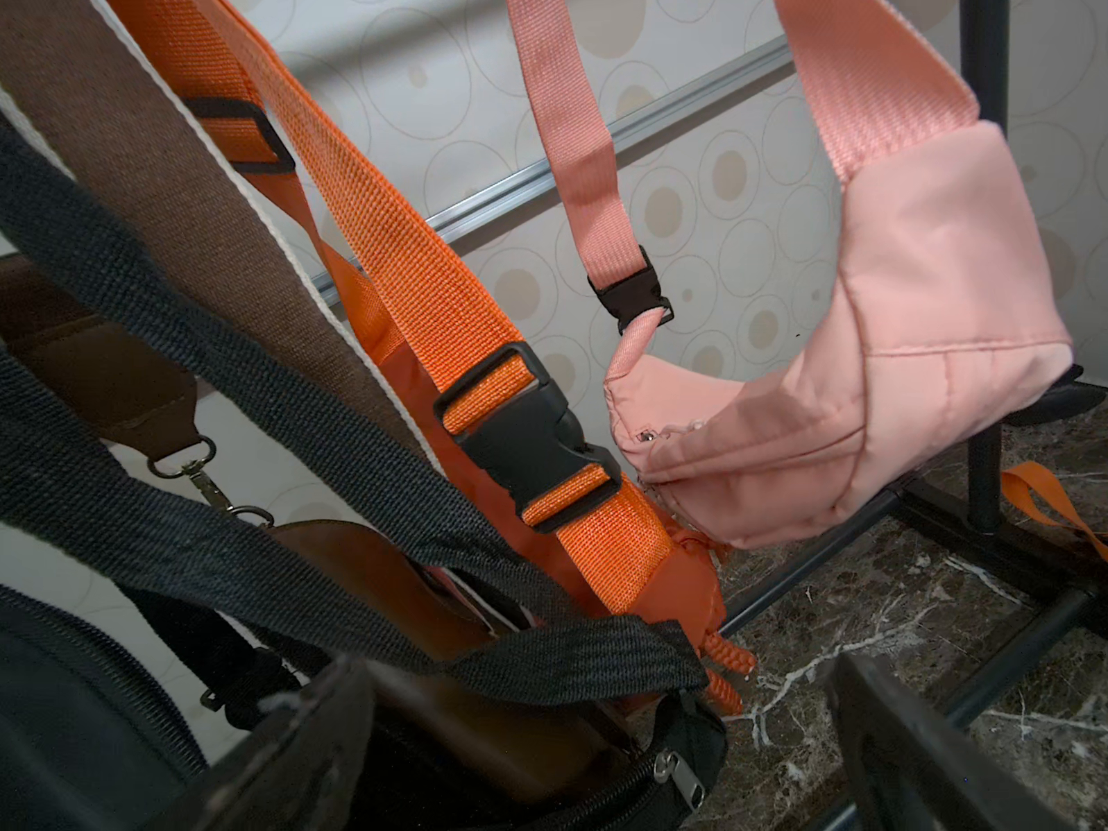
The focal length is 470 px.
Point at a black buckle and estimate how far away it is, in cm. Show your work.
Pixel: (524, 443)
Edge pixels: (488, 473), (570, 411)
Apparent size = sqrt((570 - 488)^2 + (473 - 411)^2) = 103 px
Real size ≈ 3.5 cm
Distance = focal length * real size / apparent size = 470 * 3.5 / 103 = 16.0 cm
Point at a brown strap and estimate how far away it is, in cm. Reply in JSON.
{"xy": [118, 131], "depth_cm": 11.5}
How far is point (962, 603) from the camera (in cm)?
40.5
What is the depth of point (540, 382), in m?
0.147
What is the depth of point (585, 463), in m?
0.155
